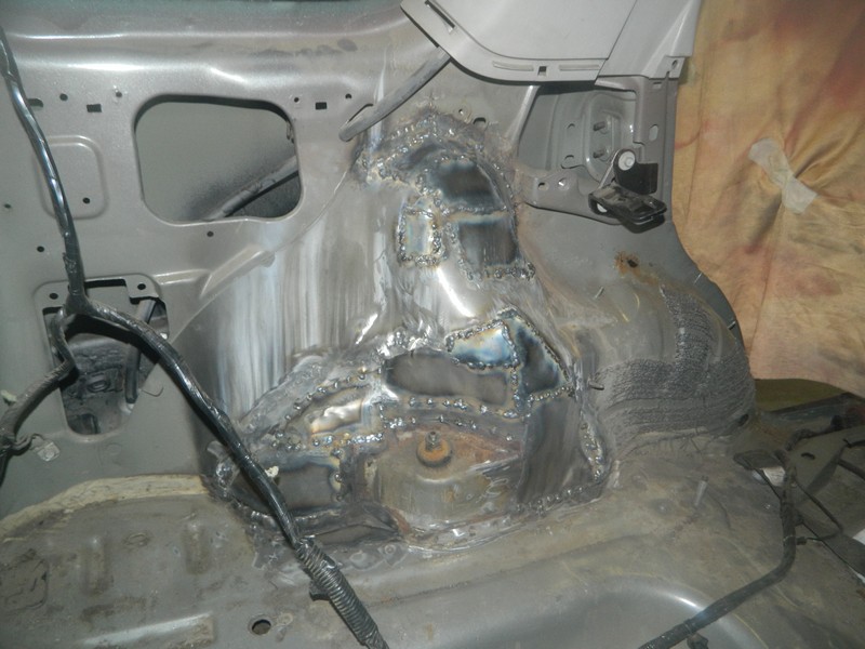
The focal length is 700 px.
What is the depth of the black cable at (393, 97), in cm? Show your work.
Edge pixels: (342, 141), (447, 53)
Physical size ~ 18.2 cm
Size in pixels = sqrt((447 - 342)**2 + (141 - 53)**2) = 137 px
Depth = focal length * physical size / size in pixels = 700 * 18.2 / 137 = 93.0 cm
